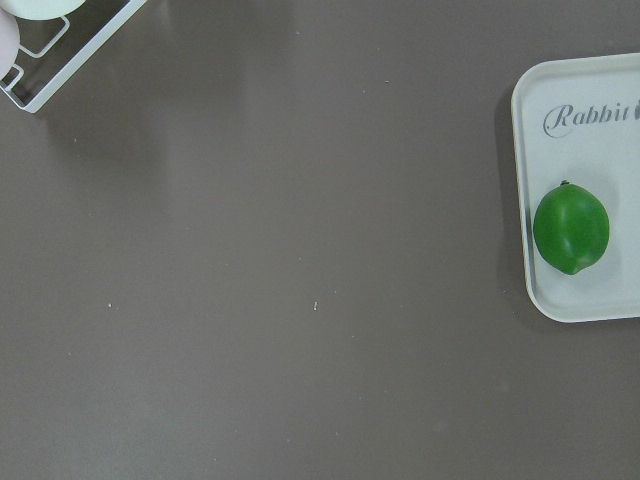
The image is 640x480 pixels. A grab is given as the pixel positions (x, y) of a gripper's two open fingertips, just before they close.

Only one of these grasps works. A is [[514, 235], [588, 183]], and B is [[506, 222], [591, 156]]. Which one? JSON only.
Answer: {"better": "A", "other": "slips"}

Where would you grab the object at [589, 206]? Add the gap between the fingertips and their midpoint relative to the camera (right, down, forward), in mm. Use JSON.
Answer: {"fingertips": [[560, 174], [560, 280]], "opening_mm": 88, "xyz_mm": [200, -12, 387]}

